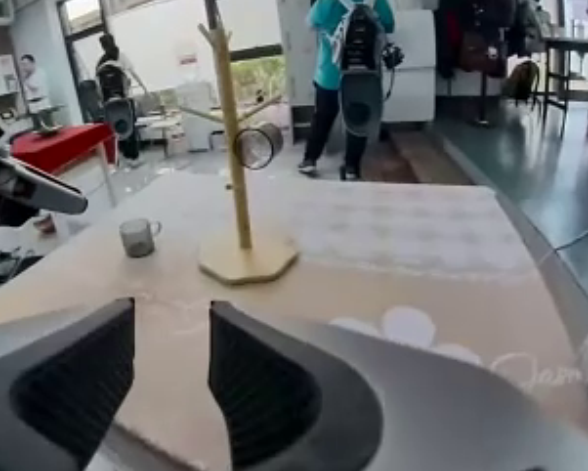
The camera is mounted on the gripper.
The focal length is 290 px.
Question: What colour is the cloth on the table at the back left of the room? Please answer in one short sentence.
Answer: The cloth is red.

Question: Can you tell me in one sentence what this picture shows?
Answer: A gripper's dark jaws reach toward a table with a wooden mug stand and see-through cups, while people stand in the room behind.

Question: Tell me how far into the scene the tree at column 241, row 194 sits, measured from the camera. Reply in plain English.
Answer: It's about 0.42 metres away.

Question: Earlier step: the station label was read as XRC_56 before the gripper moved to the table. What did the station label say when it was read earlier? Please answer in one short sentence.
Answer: The station label said XRC_56.

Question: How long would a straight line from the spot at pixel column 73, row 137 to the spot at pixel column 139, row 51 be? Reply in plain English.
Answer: It comes to 2.67 metres.

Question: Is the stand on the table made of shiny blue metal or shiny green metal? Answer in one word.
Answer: Wooden.

